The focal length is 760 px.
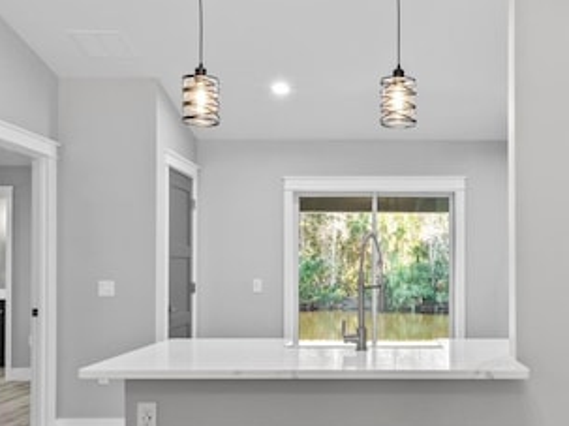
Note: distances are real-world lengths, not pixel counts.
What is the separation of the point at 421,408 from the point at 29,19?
3.49m

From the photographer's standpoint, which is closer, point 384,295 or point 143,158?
point 143,158

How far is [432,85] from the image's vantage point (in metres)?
5.49

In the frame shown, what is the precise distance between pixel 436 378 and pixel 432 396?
10 cm

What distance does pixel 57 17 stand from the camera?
15.6ft

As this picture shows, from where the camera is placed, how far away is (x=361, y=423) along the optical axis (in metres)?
2.59

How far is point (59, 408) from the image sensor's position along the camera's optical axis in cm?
528

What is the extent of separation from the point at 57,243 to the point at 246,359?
9.51 ft

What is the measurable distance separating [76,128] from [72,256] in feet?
2.84

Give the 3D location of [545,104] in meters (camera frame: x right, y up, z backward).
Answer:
(0.92, 0.38, -2.61)

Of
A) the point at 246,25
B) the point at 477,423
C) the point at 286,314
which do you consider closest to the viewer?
the point at 477,423

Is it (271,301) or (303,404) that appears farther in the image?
(271,301)

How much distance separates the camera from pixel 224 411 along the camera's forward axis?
2650mm

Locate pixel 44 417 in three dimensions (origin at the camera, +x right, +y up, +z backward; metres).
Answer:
(-1.58, -1.36, -5.20)

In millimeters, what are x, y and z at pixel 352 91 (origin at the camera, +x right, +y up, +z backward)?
(508, 897, -5670)

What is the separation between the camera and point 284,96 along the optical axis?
5.84 meters

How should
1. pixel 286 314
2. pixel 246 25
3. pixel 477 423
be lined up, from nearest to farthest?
pixel 477 423, pixel 246 25, pixel 286 314

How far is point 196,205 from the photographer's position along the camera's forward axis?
660 cm

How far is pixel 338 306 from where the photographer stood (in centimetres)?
671

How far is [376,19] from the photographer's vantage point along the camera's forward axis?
183 inches

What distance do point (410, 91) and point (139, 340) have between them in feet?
10.8

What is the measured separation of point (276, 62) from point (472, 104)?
62.0 inches

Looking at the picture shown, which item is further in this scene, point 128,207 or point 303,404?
point 128,207
